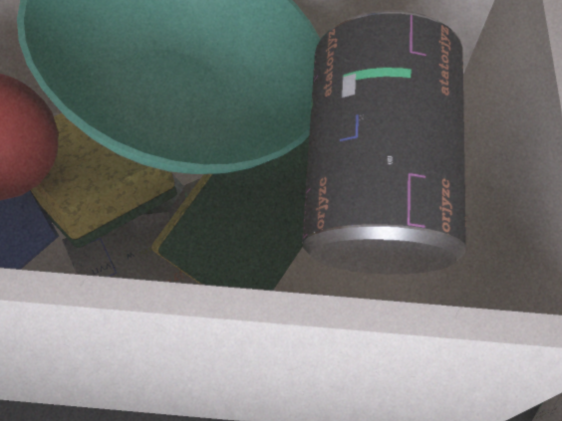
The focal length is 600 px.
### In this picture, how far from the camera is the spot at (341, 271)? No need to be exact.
The spot at (341, 271) sits about 469 mm away.

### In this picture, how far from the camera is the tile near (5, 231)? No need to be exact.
The tile near (5, 231) sits about 363 mm away.

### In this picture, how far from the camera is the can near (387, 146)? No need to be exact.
The can near (387, 146) sits about 254 mm away.

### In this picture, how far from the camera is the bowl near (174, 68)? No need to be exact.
The bowl near (174, 68) sits about 363 mm away.

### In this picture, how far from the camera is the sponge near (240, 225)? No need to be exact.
The sponge near (240, 225) sits about 360 mm away.

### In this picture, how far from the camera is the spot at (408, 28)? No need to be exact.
The spot at (408, 28) sits about 271 mm away.

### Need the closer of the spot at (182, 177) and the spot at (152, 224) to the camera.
The spot at (152, 224), I think.

